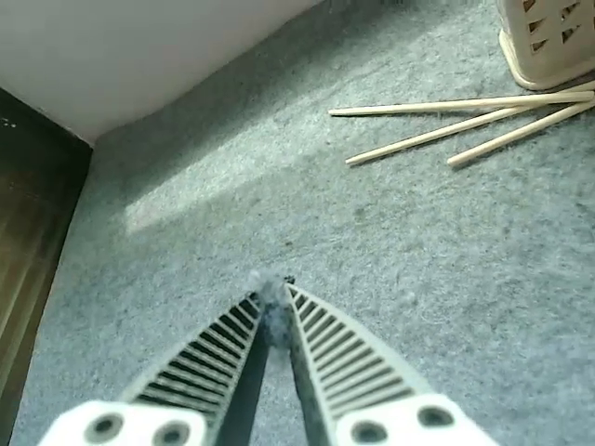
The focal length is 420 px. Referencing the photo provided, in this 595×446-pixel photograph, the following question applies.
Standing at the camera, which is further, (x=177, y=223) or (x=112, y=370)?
(x=177, y=223)

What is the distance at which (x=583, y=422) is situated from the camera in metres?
0.184

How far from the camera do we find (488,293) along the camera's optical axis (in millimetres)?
230

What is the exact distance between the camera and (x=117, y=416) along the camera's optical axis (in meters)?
0.074

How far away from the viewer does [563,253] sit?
0.218 m

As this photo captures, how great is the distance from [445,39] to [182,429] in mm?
343

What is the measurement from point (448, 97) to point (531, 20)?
0.268ft

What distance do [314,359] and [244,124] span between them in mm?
379

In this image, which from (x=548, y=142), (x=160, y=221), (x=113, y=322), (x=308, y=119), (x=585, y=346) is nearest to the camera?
(x=585, y=346)

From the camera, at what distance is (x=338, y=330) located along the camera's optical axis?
103 mm

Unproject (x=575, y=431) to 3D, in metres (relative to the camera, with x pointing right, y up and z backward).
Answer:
(0.124, -0.093, -0.185)

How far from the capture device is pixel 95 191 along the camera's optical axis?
0.582 metres

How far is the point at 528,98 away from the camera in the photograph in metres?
0.258

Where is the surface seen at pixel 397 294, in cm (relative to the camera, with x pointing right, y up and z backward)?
(6.3, -4.4, -26.0)

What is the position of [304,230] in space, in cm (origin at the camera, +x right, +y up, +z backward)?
(0.6, -0.7, -32.8)

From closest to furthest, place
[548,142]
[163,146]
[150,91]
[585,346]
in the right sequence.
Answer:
[585,346], [548,142], [163,146], [150,91]

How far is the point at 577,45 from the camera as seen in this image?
0.791 ft

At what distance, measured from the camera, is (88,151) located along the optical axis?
0.644 metres

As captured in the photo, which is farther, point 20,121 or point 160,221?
point 20,121

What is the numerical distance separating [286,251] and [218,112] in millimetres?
233

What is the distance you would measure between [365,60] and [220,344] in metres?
0.334

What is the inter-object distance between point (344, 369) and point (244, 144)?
360 millimetres

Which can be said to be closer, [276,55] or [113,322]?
[113,322]
